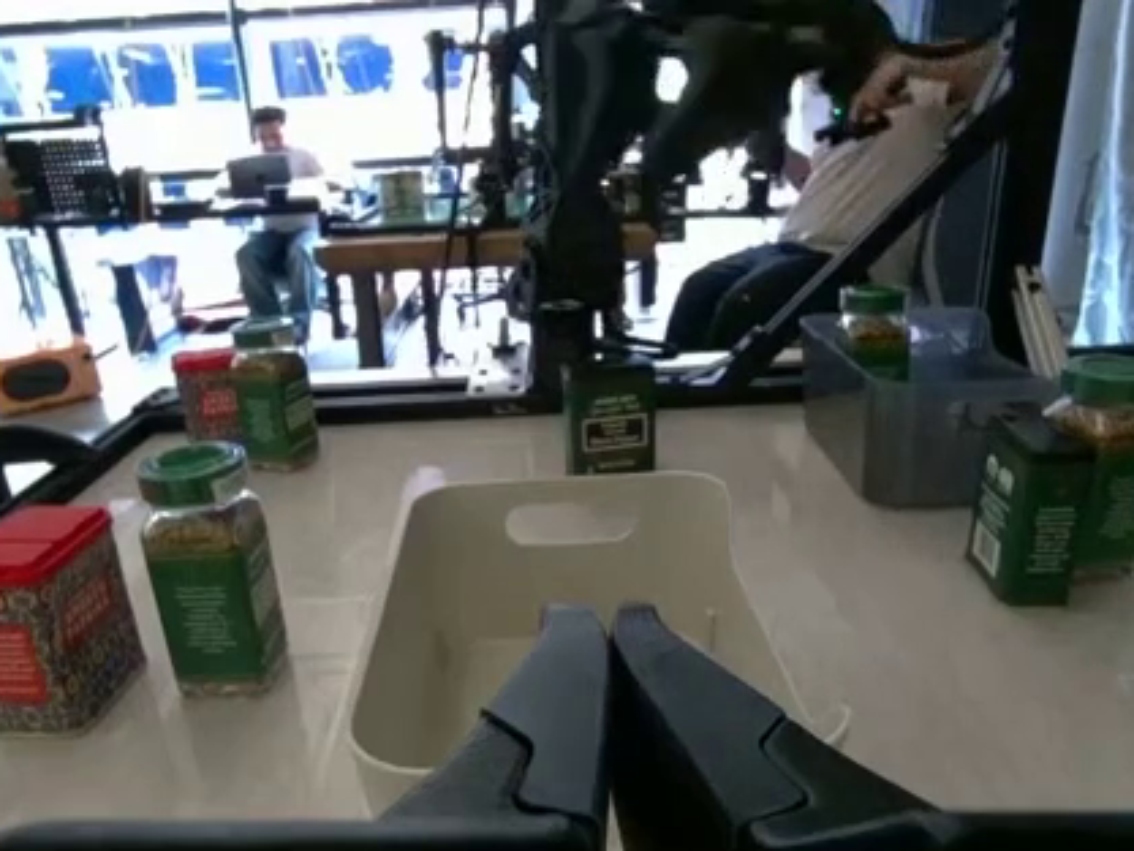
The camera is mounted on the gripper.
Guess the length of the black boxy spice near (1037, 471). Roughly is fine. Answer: 9 cm.
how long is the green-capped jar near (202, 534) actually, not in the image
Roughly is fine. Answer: 12 cm.
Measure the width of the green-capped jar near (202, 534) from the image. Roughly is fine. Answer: 5 cm.
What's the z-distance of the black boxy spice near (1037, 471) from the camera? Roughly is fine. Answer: 42 cm.
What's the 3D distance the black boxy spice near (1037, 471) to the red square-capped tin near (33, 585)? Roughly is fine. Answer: 46 cm.
